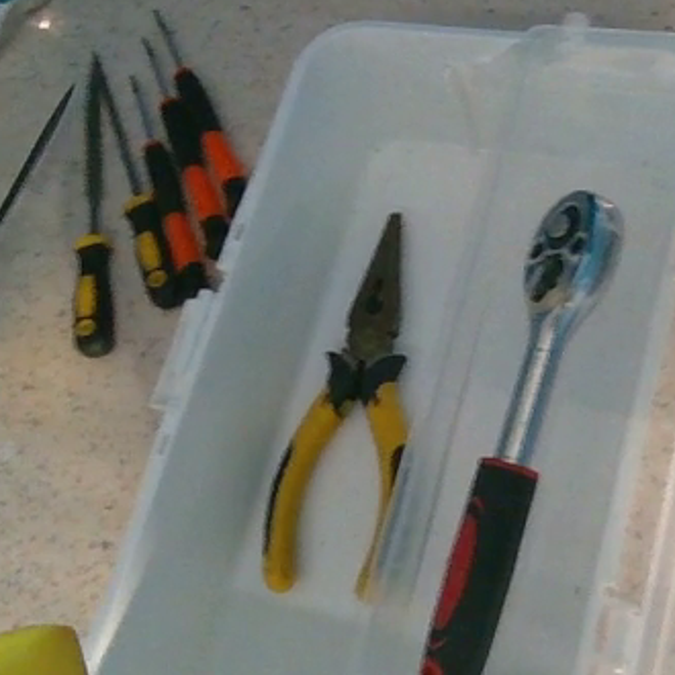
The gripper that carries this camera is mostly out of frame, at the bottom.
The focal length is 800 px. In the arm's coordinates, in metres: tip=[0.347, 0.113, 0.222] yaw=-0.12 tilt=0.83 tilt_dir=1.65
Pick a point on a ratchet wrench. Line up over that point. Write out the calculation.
Ratchet wrench: at (510, 463)
Spot straight below the gripper: (571, 663)
Error right in the image ≈ -0.006 m
Error up in the image ≈ 0.052 m
Image right, in the arm's axes = (cos(yaw), sin(yaw)) = (cos(-0.12), sin(-0.12)) = (0.993, -0.120)
Image up, in the arm's axes = (-sin(yaw), cos(yaw)) = (0.120, 0.993)
Move = error right × image right + error up × image up = -0.006 × (0.993, -0.120) + 0.052 × (0.120, 0.993) = (0.000, 0.052) m
Goal = tip + move = (0.347, 0.113) + (0.000, 0.052) = (0.347, 0.165) m
Distance to move = √(0.000² + 0.052²) = 0.052 m
Lined up to begin with (within 0.02 m)? 0.052 ≥ 0.02, so no
